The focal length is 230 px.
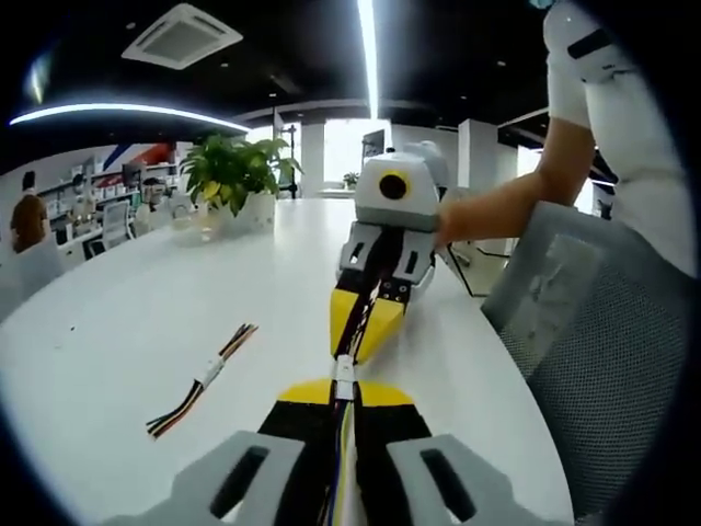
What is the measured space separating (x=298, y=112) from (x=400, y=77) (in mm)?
2919

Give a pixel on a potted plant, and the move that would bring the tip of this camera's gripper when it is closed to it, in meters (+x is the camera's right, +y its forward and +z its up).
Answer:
(232,175), offset (-0.315, 0.422, 0.318)

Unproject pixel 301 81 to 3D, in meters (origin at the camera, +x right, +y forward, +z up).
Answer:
(-0.875, 3.258, 3.668)

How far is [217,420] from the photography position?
0.403 feet

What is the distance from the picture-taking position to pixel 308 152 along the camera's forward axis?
5.128 metres

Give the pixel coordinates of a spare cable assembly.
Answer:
(203, 380)

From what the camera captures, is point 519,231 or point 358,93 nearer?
point 519,231

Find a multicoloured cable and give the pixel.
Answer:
(342, 460)

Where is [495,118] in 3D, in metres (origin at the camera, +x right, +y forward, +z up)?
(3.226, 3.398, 3.332)

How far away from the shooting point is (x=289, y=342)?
0.216m

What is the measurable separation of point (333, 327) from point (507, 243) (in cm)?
397.7

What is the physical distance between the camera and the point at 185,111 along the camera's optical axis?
118.49 inches

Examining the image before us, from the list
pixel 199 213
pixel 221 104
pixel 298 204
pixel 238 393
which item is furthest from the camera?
pixel 221 104

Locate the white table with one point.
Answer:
(131, 318)

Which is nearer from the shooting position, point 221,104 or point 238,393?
point 238,393

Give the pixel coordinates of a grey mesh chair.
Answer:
[597,351]

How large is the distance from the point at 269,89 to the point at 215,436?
206.20 inches

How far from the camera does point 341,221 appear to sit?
812mm

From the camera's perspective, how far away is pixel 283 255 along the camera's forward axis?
0.463m

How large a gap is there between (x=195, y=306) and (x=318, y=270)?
210 mm

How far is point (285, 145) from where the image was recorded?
2.003 feet

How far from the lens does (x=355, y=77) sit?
3.147 meters
